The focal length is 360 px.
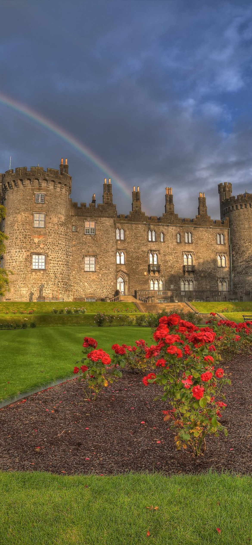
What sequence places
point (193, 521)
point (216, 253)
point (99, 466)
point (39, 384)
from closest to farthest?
point (193, 521) < point (99, 466) < point (39, 384) < point (216, 253)

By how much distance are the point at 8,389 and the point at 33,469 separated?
3699mm

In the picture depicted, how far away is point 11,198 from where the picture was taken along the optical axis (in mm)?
40125

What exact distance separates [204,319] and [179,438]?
2463cm

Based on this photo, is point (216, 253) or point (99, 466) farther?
point (216, 253)

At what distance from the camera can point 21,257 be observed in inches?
1529

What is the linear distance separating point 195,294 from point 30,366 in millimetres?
35974

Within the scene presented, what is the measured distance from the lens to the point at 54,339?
16.5 m

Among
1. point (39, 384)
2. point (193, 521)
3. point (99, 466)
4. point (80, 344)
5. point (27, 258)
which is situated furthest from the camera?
point (27, 258)

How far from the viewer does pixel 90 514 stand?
347 cm

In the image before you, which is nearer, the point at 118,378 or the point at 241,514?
the point at 241,514

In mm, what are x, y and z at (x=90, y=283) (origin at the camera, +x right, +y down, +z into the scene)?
(-4229, 1280, 43562)

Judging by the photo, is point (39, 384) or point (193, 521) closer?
point (193, 521)

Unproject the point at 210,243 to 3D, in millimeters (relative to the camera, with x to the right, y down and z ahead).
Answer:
(11622, -4023, 50000)

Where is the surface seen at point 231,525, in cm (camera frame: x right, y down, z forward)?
(96, 231, 332)

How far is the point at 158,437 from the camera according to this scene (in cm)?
555

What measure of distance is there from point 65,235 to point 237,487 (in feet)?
126

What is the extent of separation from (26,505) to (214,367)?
24.9ft

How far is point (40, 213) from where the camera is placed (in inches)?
1559

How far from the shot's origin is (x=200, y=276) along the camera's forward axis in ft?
161

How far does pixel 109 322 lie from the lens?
81.9 ft

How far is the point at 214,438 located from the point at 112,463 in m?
1.77

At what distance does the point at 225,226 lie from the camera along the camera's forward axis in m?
51.0
